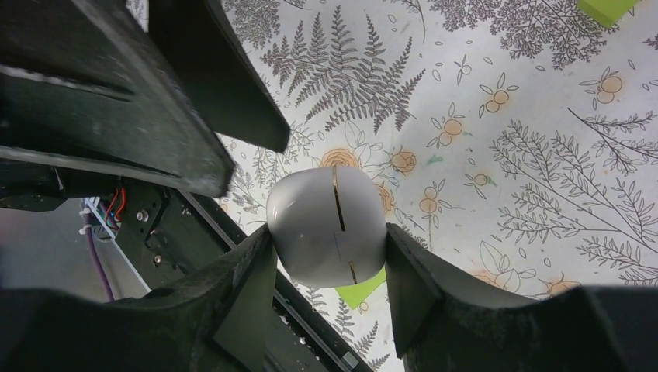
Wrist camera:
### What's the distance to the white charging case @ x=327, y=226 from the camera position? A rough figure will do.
Roughly 12 cm.

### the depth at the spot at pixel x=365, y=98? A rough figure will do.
Roughly 28 cm.

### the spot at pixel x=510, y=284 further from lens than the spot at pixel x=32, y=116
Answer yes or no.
Yes.

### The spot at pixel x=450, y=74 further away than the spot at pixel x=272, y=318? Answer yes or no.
No.

